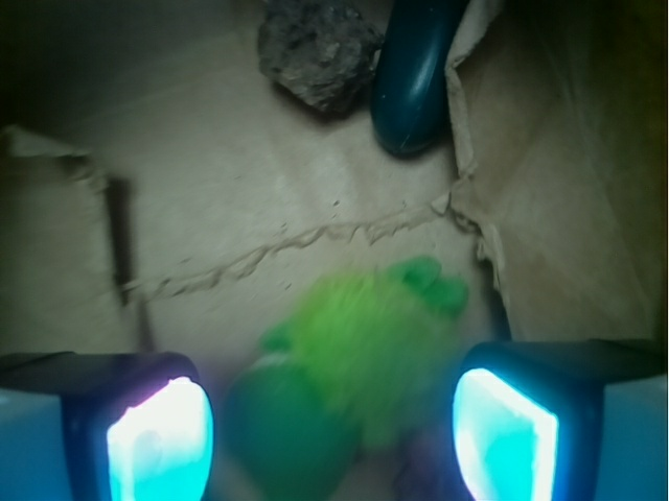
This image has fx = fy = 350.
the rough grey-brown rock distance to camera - 8.8 cm
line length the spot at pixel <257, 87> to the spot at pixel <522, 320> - 10.7 cm
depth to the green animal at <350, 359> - 7.8 cm
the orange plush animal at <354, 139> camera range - Not in this picture
